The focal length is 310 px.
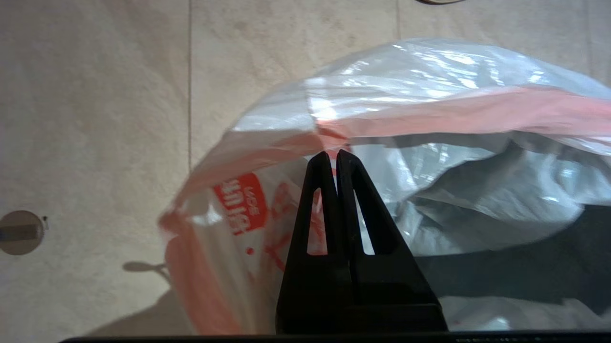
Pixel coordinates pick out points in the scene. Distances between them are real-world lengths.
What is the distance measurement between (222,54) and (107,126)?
0.652ft

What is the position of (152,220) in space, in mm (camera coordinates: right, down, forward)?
(-223, 66, 460)

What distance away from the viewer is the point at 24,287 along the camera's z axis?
44.4 centimetres

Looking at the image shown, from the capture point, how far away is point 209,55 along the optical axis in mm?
463

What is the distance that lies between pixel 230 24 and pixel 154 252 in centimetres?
35.8

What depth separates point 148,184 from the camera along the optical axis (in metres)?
0.458

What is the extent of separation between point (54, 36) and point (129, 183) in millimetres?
240

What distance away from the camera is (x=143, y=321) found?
450mm

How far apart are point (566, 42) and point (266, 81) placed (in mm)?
487

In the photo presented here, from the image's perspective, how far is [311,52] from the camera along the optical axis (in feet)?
1.544

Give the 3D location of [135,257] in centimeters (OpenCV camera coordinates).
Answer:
(-24.6, 12.1, 45.7)

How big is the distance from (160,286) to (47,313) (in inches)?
6.26

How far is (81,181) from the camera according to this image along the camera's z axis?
45.3 centimetres

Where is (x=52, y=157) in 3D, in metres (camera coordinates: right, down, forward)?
(-0.364, -0.026, 0.451)

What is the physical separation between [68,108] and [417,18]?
541mm

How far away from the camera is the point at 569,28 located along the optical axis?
0.497m

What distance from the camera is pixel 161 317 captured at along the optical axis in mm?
452

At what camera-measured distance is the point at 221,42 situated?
1.522 feet
